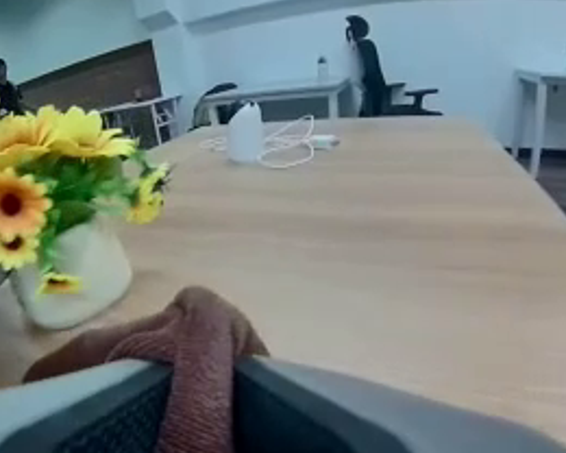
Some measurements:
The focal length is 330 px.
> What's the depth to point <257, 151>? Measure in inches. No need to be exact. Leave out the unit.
24
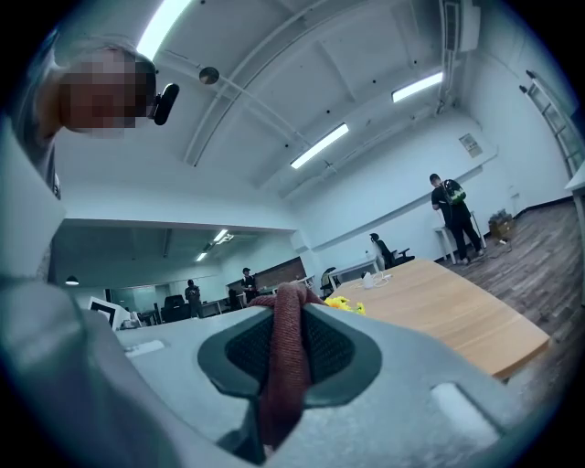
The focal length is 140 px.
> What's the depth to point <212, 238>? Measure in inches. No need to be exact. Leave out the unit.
175
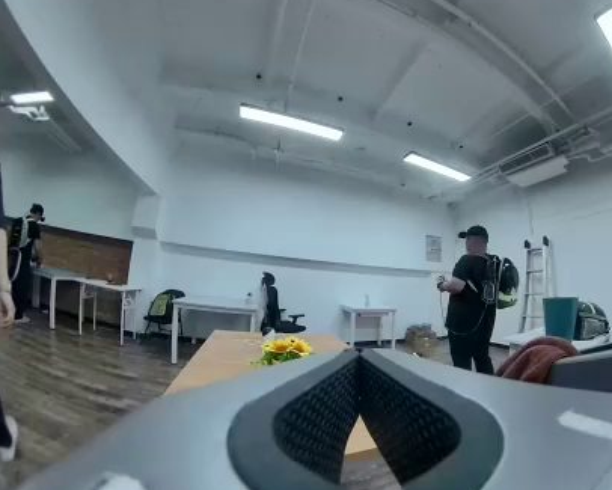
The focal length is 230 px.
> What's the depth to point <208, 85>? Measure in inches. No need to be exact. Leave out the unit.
97
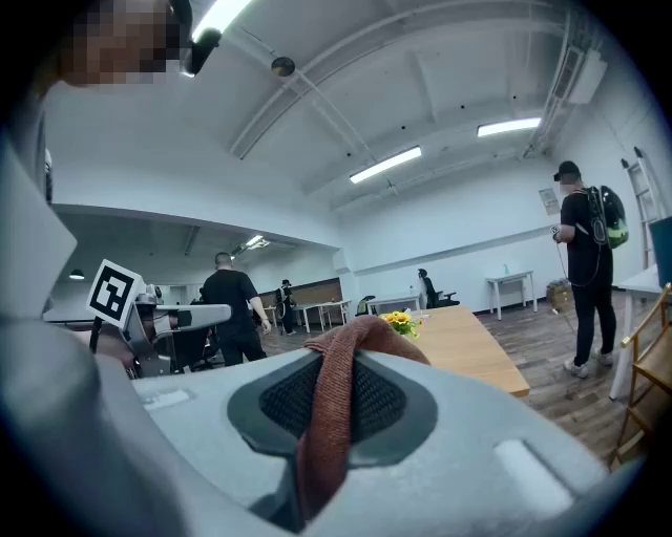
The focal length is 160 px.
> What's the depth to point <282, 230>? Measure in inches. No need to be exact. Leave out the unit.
104
